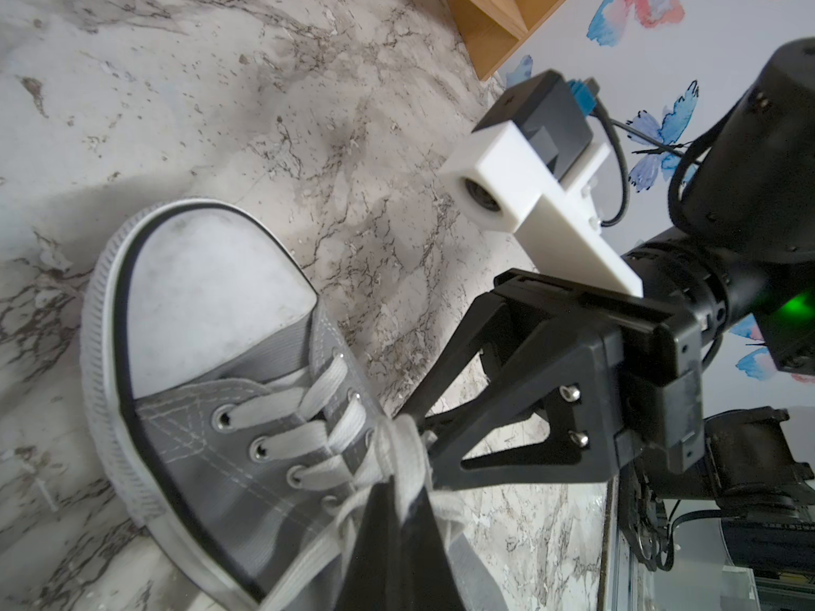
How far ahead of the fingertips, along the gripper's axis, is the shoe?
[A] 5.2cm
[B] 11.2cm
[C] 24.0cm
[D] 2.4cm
D

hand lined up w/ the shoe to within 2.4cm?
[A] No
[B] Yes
A

